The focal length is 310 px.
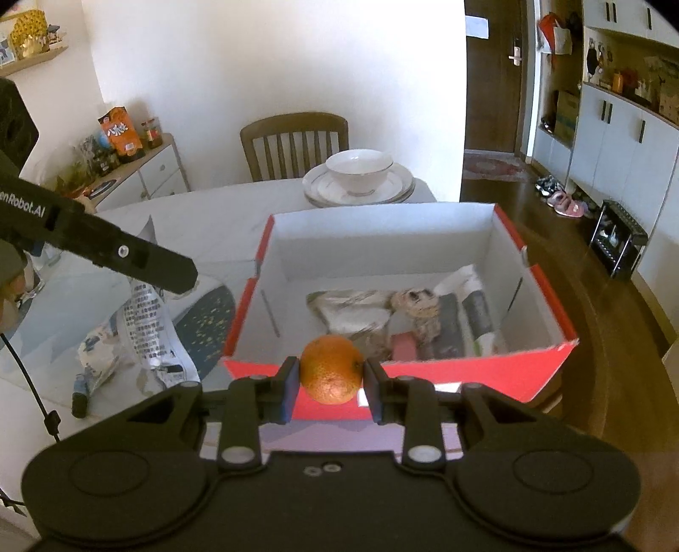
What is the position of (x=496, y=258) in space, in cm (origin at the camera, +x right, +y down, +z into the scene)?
(19.9, -3.8, 34.6)

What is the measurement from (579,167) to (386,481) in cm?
261.4

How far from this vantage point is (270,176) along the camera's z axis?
128.6cm

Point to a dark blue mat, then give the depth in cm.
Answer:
(208, 323), 39.8 cm

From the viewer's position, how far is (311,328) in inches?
14.57

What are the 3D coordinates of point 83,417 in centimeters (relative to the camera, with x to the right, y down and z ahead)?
(-32.4, 16.6, 29.0)

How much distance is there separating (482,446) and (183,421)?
6.7cm

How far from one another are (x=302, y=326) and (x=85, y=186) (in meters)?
1.190

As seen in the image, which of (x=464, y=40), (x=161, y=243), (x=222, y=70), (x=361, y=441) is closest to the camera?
(x=361, y=441)

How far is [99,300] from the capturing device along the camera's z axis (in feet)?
1.520

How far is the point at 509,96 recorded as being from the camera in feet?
7.100

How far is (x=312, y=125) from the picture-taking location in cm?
109.9

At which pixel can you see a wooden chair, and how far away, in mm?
(295, 140), 1195 mm

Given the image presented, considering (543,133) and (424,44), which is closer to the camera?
(424,44)

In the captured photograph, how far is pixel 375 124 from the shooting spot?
3.777 ft

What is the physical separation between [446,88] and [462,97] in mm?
76

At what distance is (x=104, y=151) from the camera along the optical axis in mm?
1028

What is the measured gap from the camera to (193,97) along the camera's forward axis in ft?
3.526

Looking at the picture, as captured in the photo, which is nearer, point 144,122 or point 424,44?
point 424,44
